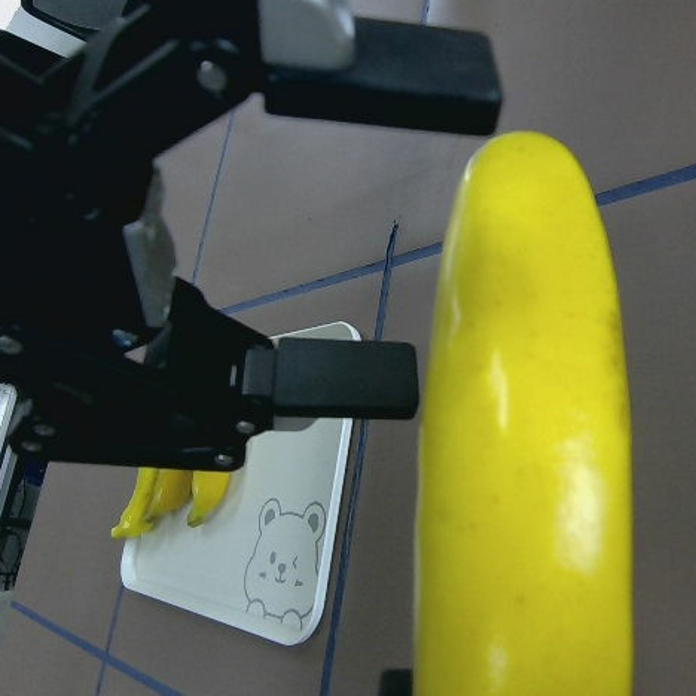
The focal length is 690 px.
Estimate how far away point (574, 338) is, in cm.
12.4
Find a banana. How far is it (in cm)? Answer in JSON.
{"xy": [525, 521], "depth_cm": 10.9}
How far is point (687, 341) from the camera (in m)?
0.380
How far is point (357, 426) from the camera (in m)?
0.567
